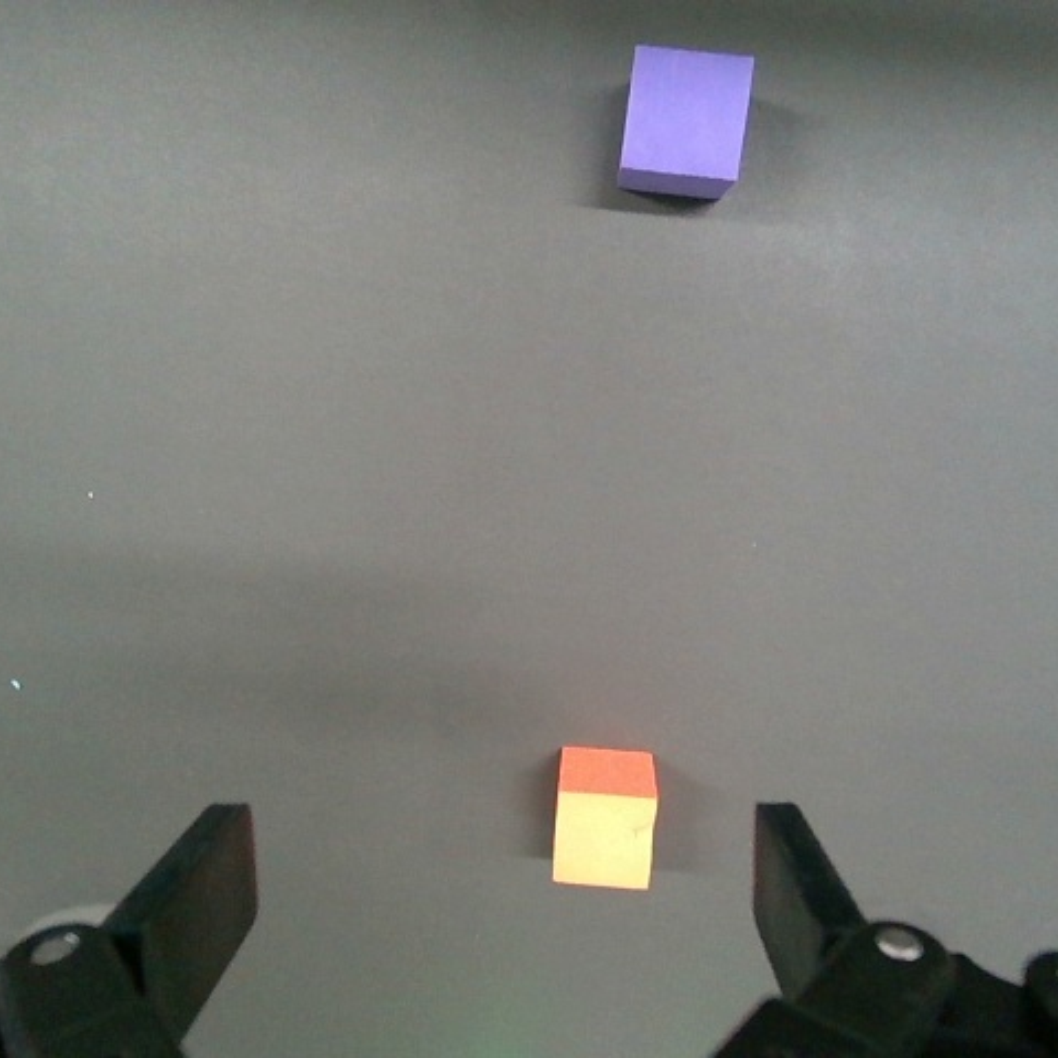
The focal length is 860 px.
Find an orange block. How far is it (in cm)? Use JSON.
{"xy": [607, 818], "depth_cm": 51.5}
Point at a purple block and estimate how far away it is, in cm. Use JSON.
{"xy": [686, 120], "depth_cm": 43.2}
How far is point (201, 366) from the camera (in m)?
0.534
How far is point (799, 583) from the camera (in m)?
0.539
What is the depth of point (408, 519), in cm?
54.6
